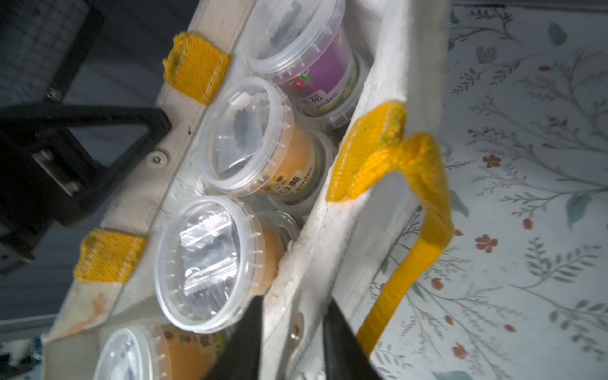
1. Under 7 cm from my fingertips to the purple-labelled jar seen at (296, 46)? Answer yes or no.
no
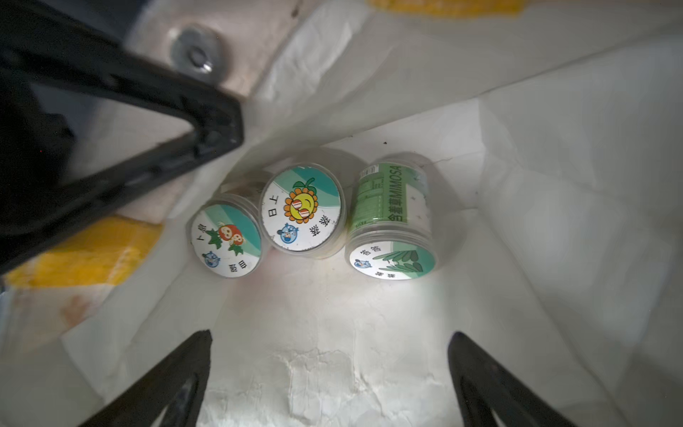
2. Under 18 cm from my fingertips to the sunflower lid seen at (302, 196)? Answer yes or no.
yes
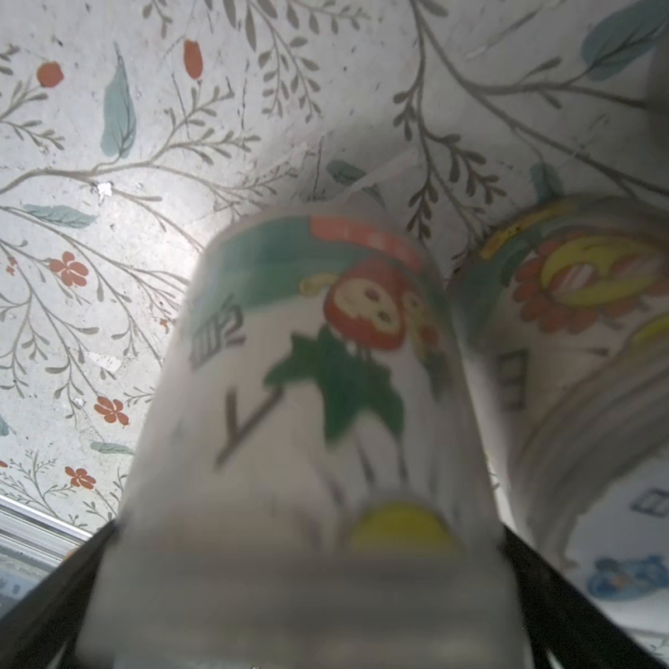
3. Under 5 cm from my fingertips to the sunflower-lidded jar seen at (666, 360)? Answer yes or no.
no
